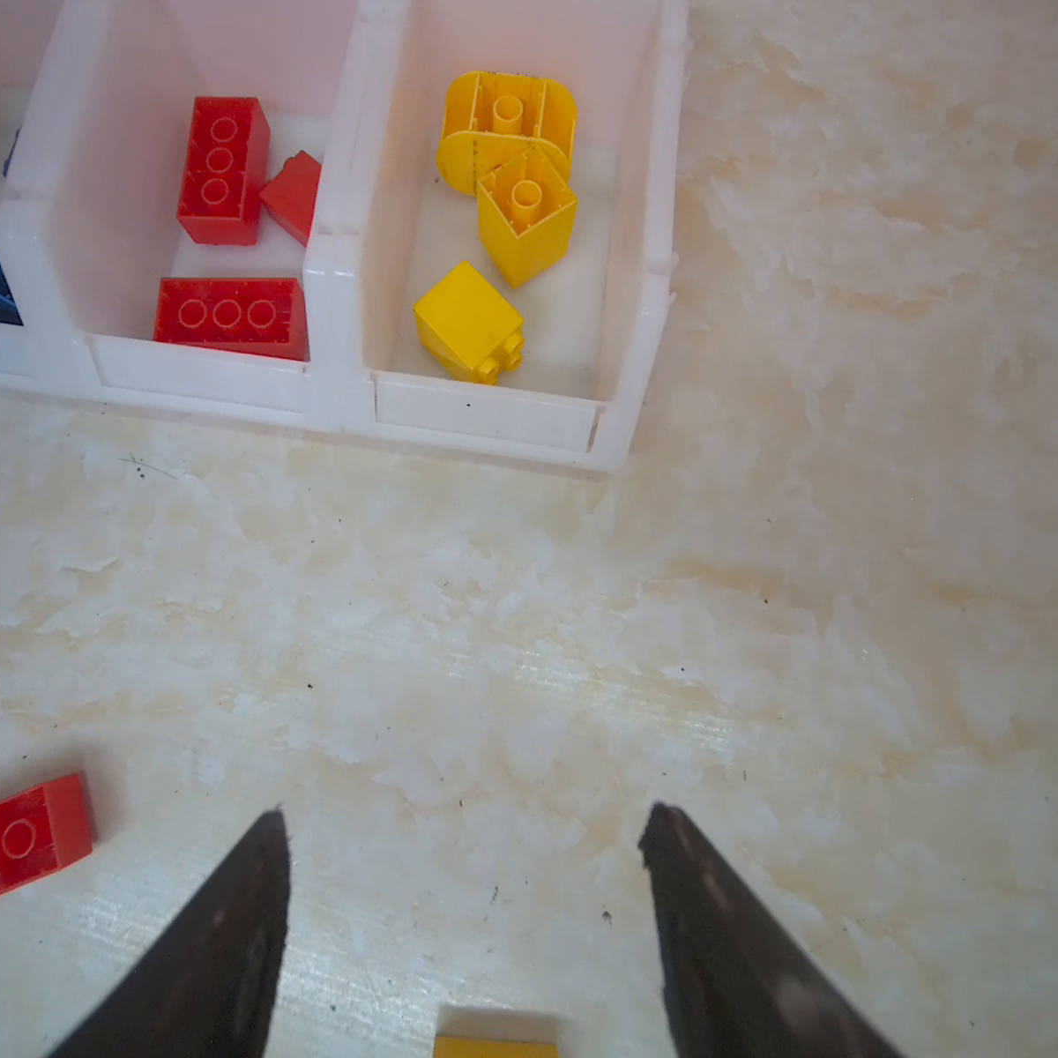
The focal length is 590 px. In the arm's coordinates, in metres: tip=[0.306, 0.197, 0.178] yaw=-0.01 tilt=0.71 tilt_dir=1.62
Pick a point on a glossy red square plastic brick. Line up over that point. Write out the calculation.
Glossy red square plastic brick: at (3, 846)
Going straight down, the gripper lands at: (479, 729)
Offset right in the image ≈ -0.185 m
Offset up in the image ≈ -0.038 m
Image right, in the arm's axes = (cos(yaw), sin(yaw)) = (cos(-0.01), sin(-0.01)) = (1.000, -0.010)
Image up, in the arm's axes = (-sin(yaw), cos(yaw)) = (0.010, 1.000)
Move = offset right × image right + offset up × image up = -0.185 × (1.000, -0.010) + (-0.038) × (0.010, 1.000) = (-0.185, -0.036) m
Target = tip + move = (0.306, 0.197) + (-0.185, -0.036) = (0.121, 0.161) m
Distance to move = √((-0.185)² + (-0.036)²) = 0.188 m
Lined up already (within 0.02 m)? 0.188 ≥ 0.02, so no
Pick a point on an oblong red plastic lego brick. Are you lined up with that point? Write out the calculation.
Oblong red plastic lego brick: at (215, 314)
Going straight down, the gripper lands at: (479, 729)
Offset right in the image ≈ -0.118 m
Offset up in the image ≈ 0.172 m
Image right, in the arm's axes = (cos(yaw), sin(yaw)) = (cos(-0.01), sin(-0.01)) = (1.000, -0.010)
Image up, in the arm's axes = (-sin(yaw), cos(yaw)) = (0.010, 1.000)
Move = offset right × image right + offset up × image up = -0.118 × (1.000, -0.010) + 0.172 × (0.010, 1.000) = (-0.116, 0.173) m
Target = tip + move = (0.306, 0.197) + (-0.116, 0.173) = (0.190, 0.370) m
Distance to move = √((-0.116)² + 0.173²) = 0.208 m
Lined up (within 0.02 m)? 0.208 ≥ 0.02, so no
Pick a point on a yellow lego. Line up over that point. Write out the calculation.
Yellow lego: at (468, 321)
Going straight down, the gripper lands at: (479, 729)
Offset right in the image ≈ -0.002 m
Offset up in the image ≈ 0.160 m
Image right, in the arm's axes = (cos(yaw), sin(yaw)) = (cos(-0.01), sin(-0.01)) = (1.000, -0.010)
Image up, in the arm's axes = (-sin(yaw), cos(yaw)) = (0.010, 1.000)
Move = offset right × image right + offset up × image up = -0.002 × (1.000, -0.010) + 0.160 × (0.010, 1.000) = (0.000, 0.160) m
Target = tip + move = (0.306, 0.197) + (0.000, 0.160) = (0.306, 0.357) m
Distance to move = √(0.000² + 0.160²) = 0.160 m
Lined up already (within 0.02 m)? 0.160 ≥ 0.02, so no
